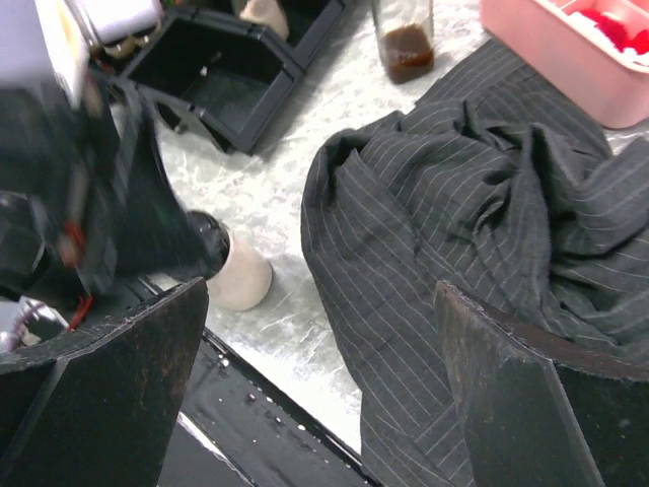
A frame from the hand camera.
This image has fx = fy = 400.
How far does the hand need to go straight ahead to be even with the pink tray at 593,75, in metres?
About 0.252 m, forward only.

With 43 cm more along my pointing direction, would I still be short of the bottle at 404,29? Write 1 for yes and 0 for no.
0

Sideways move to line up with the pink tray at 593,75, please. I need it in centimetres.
Something like 23.1 cm to the right.

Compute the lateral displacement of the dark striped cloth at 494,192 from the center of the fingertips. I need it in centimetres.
Estimate: 13.0 cm to the right.

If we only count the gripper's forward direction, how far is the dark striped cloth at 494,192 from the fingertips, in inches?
5.8 in.

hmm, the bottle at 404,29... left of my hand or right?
Easy: right.

